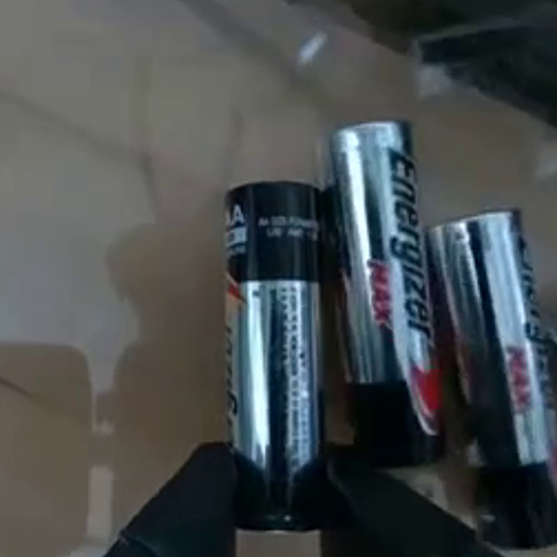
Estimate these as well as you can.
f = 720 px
The physical length of the silver-and-black battery at column 270, row 206 comes to roughly 46 mm.
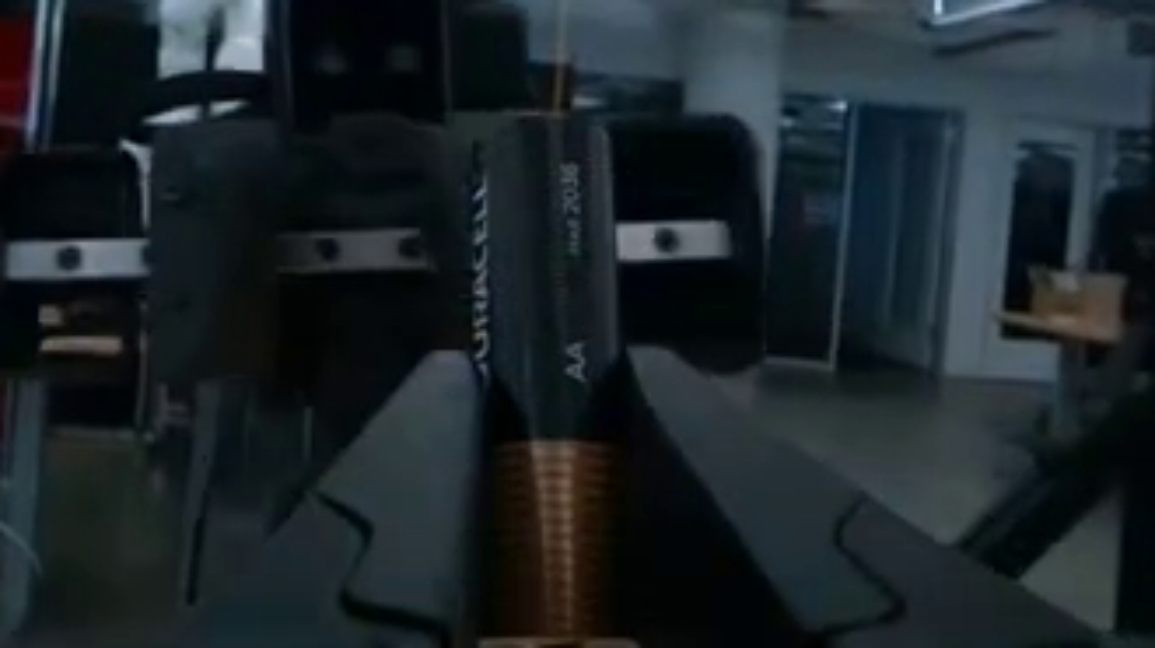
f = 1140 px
The physical length of the black-and-copper AA battery at column 544, row 229 comes to roughly 46 mm.
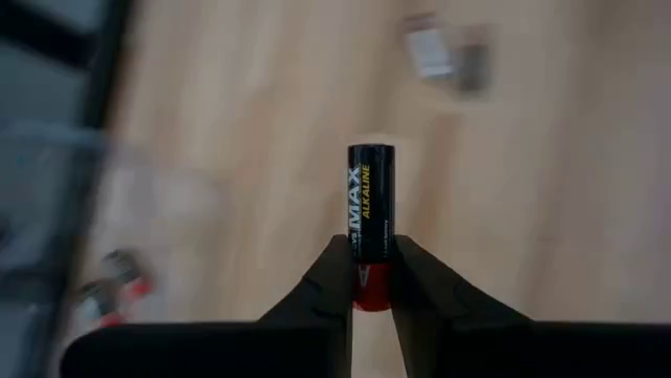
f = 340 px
The physical length of the MAX battery at column 369, row 156 comes to roughly 45 mm.
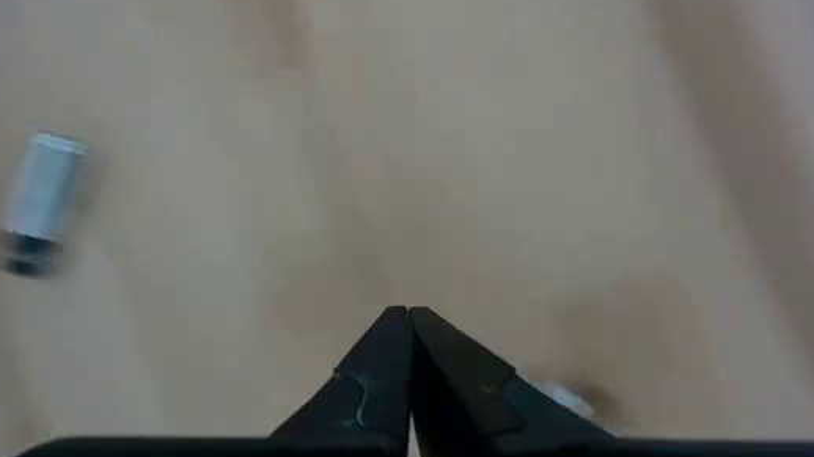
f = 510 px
The physical length of the silver Energizer battery at column 40, row 209 comes to roughly 51 mm.
